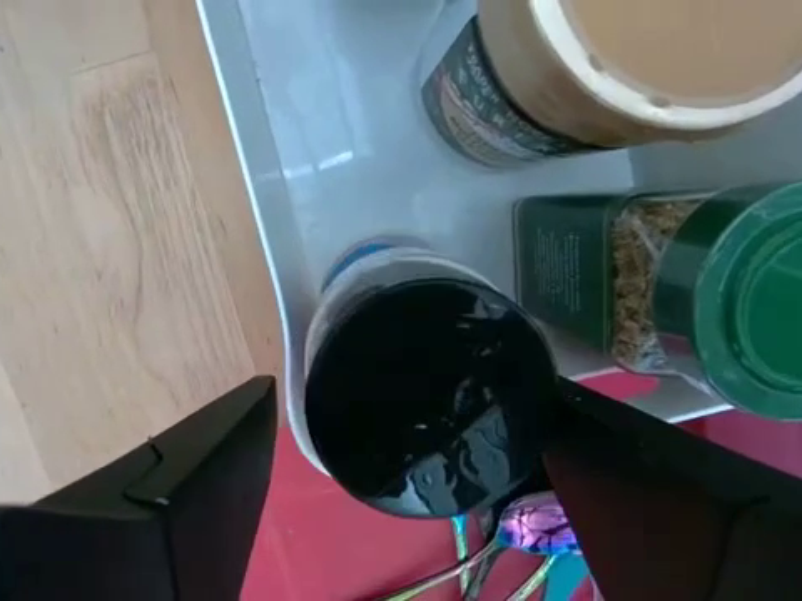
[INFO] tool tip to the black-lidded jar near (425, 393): 1.7 cm
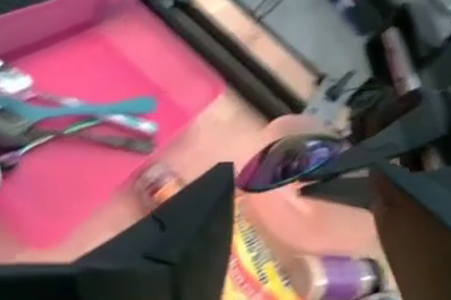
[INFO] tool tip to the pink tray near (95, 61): 41.9 cm
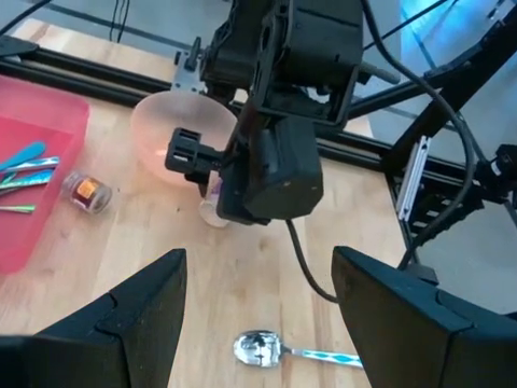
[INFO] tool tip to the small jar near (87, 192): 37.5 cm
